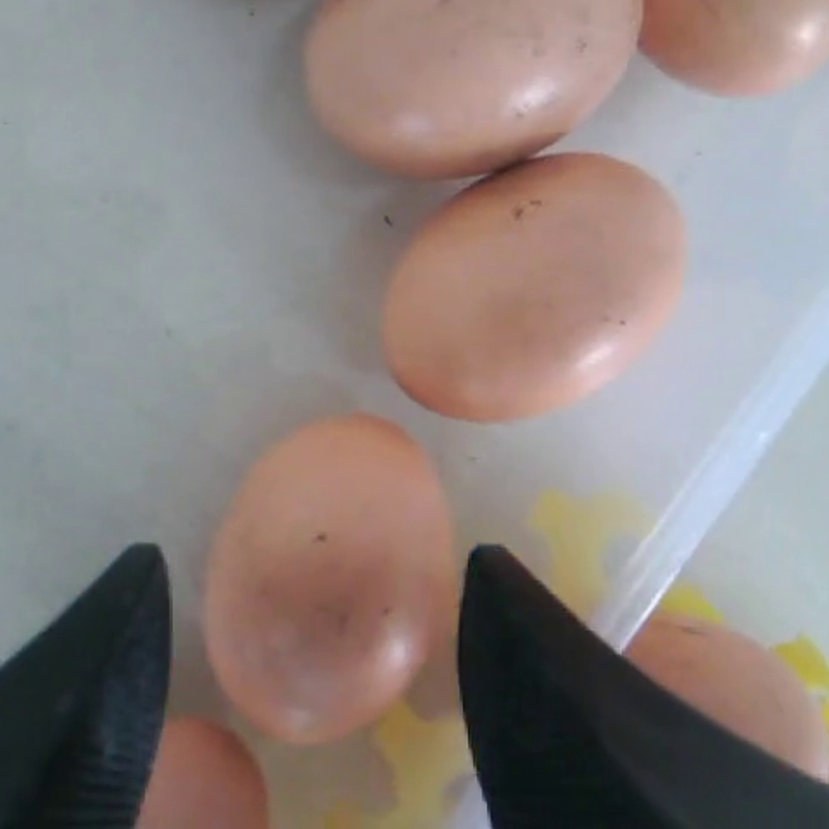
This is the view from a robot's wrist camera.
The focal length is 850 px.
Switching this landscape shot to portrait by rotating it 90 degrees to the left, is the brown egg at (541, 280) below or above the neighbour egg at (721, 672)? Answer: below
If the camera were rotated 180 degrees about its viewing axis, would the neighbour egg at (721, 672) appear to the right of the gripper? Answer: no
